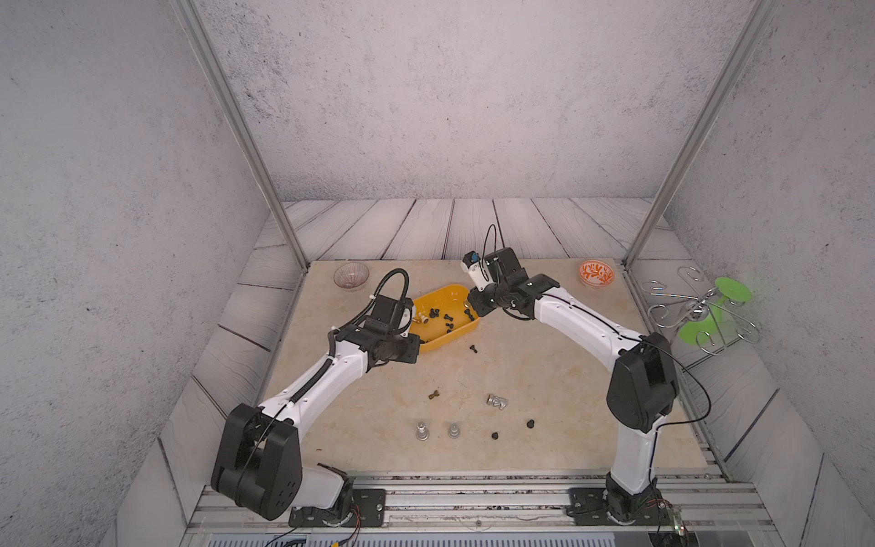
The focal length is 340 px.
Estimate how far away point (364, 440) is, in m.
0.850
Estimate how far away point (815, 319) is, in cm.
63.7
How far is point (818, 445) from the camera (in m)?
0.642
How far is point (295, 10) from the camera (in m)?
0.726
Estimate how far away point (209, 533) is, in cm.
71.9
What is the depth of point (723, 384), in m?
0.857
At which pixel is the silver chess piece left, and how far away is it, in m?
(422, 434), 0.837 m
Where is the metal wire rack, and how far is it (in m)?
(693, 304), 0.754 m
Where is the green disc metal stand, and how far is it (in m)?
(703, 317), 0.748 m
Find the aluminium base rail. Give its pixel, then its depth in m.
(462, 508), 0.757 m
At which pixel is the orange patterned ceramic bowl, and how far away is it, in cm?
(596, 274), 116.3 cm
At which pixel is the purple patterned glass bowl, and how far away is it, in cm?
(351, 275), 116.7 cm
